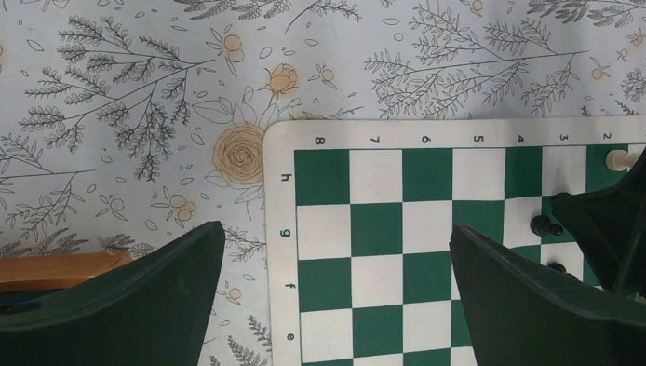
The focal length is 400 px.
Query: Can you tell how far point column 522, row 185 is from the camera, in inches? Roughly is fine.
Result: 11 in
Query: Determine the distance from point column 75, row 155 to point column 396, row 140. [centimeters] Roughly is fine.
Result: 20 cm
